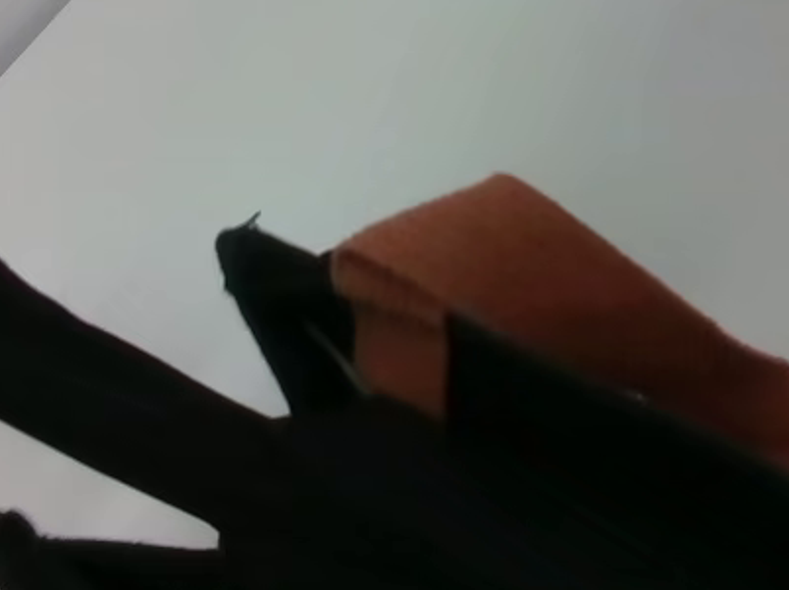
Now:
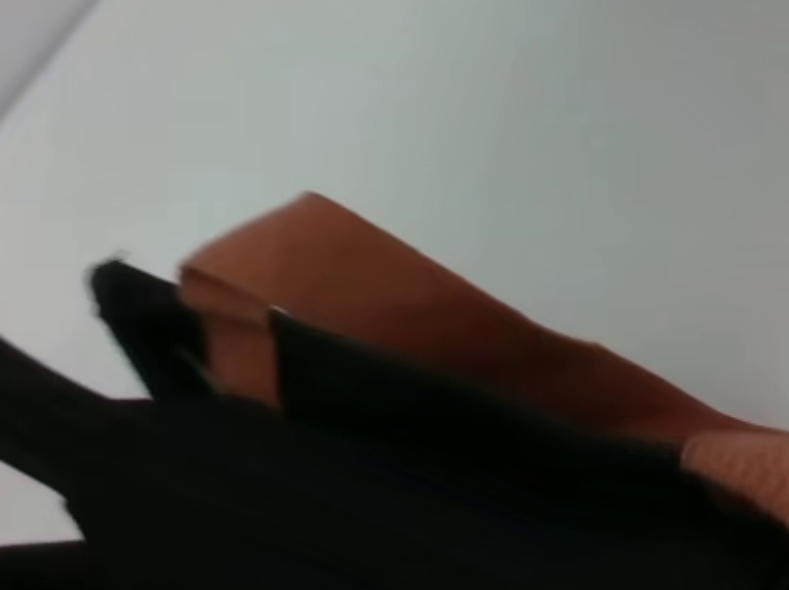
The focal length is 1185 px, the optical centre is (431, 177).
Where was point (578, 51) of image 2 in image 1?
[713, 3]
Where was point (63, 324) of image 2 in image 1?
[124, 241]
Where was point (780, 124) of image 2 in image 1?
out of view
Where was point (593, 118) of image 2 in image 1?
[729, 81]
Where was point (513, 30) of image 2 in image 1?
out of view
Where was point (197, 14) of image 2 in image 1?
out of view
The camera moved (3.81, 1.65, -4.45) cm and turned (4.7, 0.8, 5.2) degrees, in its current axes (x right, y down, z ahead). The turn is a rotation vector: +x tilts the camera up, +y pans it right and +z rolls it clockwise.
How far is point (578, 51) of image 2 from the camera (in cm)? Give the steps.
In image 1: (713, 3)
Lens distortion: small
With the camera's turn undone = (713, 3) rotated by (-4.7, -0.8, -5.2) degrees = (681, 78)
Parallax in x = 681 - 578 = 103 px
Pixels from centre = 681 - 431 = 250 px
Depth = (focal length * move right - pixels from centre * move ahead) / parallax = (1185 * 3.81 - 250 * (-4.45)) / 103 = (4514.85 - (-1112.5)) / 103 = 5627.35 / 103 = 54.6 cm
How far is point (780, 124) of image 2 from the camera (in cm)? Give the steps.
In image 1: out of view, so can't triangulate
Estimated depth: about 47.0 cm
